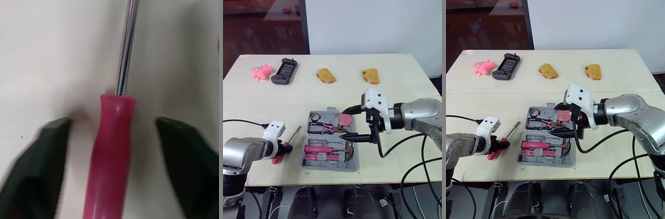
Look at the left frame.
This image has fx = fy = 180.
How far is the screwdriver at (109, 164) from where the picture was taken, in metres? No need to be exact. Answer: 0.09
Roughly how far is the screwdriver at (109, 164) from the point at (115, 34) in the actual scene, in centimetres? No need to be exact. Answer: 7
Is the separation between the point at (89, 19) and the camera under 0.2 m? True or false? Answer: True.
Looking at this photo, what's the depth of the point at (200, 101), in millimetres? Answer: 111
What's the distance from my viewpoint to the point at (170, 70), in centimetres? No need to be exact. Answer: 11
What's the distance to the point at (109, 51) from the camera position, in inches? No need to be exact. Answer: 4
